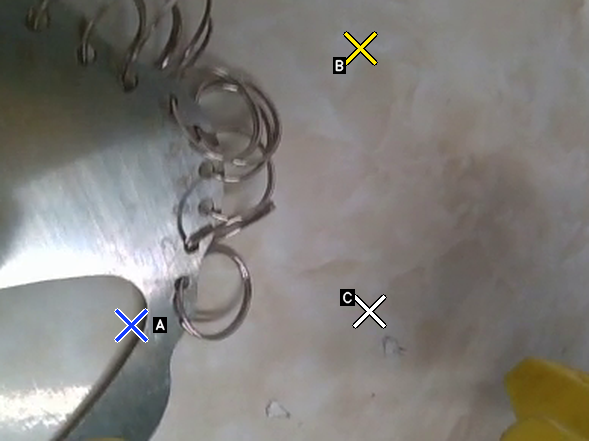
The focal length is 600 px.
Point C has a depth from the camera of 20 cm.
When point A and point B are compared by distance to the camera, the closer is point A.
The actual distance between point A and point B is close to 10 cm.
